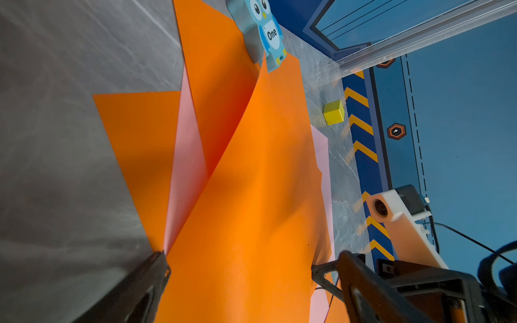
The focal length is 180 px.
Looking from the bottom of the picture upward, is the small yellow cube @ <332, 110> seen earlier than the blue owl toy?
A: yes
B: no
A
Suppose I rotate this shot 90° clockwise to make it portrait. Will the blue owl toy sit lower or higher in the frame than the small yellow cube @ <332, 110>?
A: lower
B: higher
B
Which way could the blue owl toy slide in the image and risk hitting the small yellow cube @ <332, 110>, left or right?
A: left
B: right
B
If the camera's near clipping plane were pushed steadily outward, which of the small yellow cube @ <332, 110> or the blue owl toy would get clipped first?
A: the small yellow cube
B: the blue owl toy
B
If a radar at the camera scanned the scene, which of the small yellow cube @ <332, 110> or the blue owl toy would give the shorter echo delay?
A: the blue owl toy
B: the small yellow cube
A
